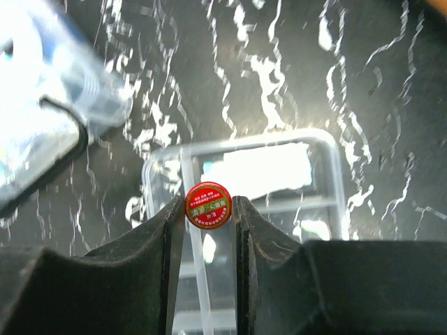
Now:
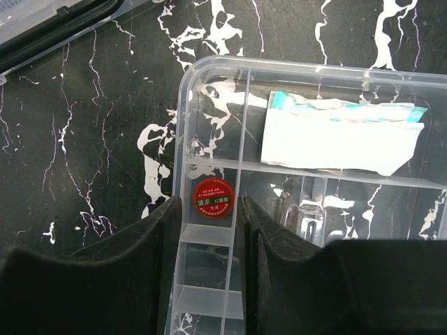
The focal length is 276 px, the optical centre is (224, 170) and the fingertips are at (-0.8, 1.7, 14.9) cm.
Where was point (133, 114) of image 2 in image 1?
[119, 195]
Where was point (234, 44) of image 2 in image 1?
[172, 137]
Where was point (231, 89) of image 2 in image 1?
[177, 165]
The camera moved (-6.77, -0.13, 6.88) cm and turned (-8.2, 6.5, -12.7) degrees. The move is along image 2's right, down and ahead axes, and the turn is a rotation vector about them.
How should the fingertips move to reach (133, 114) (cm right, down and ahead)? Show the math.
Same point in image 1: (119, 195)
Lens distortion: small
With the camera's turn undone = (119, 195) rotated by (8.2, -6.5, 12.7) degrees = (82, 127)
Shift in x = 82 - 133 = -51 px
Pixels from centre = 82 - 224 = -142 px
Depth = (focal length × move right - pixels from centre × move ahead) / shift = (276 × (-6.77) - (-142) × 6.88) / (-51) = (-1868.52 - (-976.96)) / (-51) = -891.56 / (-51) = 17.5 cm
Right of the camera = (x - centre x) × depth / focal length = (133 - 224) × 17.5 / 276 = -5.8 cm
Down from the camera = (y - centre y) × depth / focal length = (114 - 170) × 17.5 / 276 = -3.6 cm
Offset = (right, down, depth) - fingertips = (-5.8, -3.6, 17.5) - (-0.8, 1.7, 14.9) = (-5.0, -5.3, 2.6) cm
If I closed now, would that point be between the fingertips? no
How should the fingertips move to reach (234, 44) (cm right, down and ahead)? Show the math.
Same point in image 1: (172, 137)
Lens distortion: small
With the camera's turn undone = (172, 137) rotated by (8.2, -6.5, 12.7) degrees = (150, 80)
Shift in x = 150 - 234 = -84 px
Pixels from centre = 150 - 224 = -74 px
Depth = (focal length × move right - pixels from centre × move ahead) / shift = (276 × (-6.77) - (-74) × 6.88) / (-84) = (-1868.52 - (-509.12)) / (-84) = -1359.4 / (-84) = 16.2 cm
Right of the camera = (x - centre x) × depth / focal length = (234 - 224) × 16.2 / 276 = 0.6 cm
Down from the camera = (y - centre y) × depth / focal length = (44 - 170) × 16.2 / 276 = -7.4 cm
Offset = (right, down, depth) - fingertips = (0.6, -7.4, 16.2) - (-0.8, 1.7, 14.9) = (1.4, -9.1, 1.3) cm
If I closed now, would that point be between the fingertips? no
